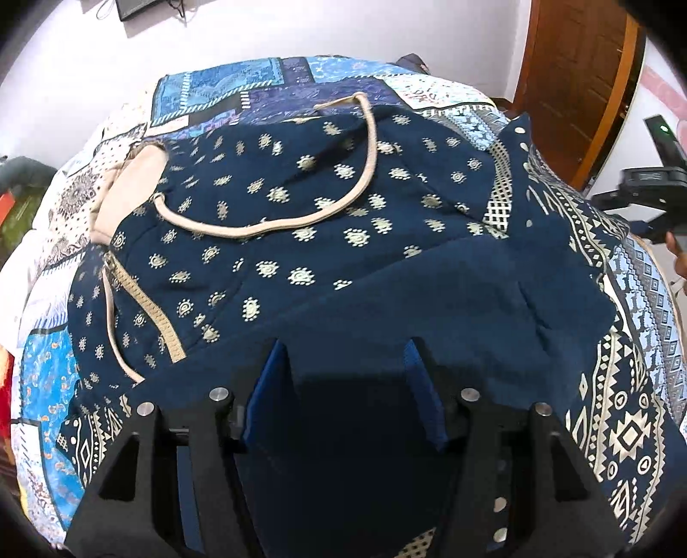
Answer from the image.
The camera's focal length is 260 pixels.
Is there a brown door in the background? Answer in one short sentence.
Yes, there is a brown door in the background.
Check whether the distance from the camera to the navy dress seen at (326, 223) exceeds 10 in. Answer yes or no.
no
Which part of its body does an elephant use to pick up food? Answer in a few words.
Its long trunk
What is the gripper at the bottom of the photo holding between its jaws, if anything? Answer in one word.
Nothing
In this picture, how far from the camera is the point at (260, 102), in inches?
13.4 in
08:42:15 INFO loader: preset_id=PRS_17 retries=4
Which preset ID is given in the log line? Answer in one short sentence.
The preset ID is PRS_17.
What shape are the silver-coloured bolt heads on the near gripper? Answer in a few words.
Round, like small discs
